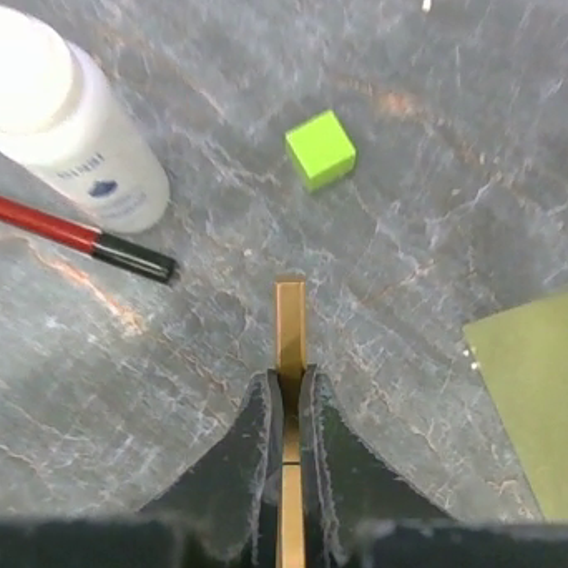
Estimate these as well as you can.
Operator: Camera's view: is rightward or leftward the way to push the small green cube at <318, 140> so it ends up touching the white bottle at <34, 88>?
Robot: Leftward.
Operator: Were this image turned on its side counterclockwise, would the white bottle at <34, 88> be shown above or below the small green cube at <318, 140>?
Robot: Below.
